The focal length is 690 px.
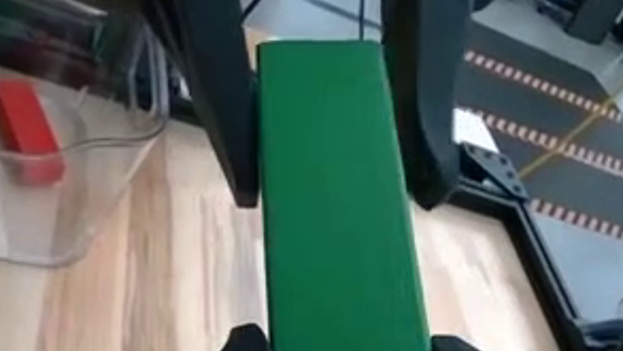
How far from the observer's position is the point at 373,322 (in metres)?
0.11

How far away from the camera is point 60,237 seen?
391 millimetres

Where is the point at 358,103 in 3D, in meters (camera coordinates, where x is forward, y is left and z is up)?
(0.129, -0.009, 0.013)

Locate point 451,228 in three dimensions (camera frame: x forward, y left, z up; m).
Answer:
(0.610, -0.123, -0.048)

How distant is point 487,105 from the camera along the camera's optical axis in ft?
11.14

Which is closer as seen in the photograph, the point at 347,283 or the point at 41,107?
the point at 347,283

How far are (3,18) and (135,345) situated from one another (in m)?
0.25

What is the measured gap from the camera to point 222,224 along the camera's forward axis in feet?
1.54

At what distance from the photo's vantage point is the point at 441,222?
61.0 cm

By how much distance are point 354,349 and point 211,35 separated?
0.07 meters

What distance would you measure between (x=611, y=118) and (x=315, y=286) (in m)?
4.46

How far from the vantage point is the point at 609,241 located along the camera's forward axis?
293.1cm

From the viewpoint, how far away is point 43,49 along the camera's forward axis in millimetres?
481

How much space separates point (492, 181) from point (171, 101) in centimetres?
32.0

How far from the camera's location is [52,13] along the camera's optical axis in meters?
0.47

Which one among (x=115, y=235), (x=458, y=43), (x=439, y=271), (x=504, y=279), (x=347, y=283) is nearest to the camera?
(x=347, y=283)

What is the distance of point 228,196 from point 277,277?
1.269 ft

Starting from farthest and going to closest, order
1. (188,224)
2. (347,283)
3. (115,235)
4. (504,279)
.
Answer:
(504,279)
(188,224)
(115,235)
(347,283)

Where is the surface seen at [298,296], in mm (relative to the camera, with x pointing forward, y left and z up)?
(108, 2, -19)

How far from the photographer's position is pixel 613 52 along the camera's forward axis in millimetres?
4867

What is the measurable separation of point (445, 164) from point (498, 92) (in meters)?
3.58

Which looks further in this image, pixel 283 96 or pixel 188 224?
pixel 188 224

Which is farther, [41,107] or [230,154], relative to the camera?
[41,107]
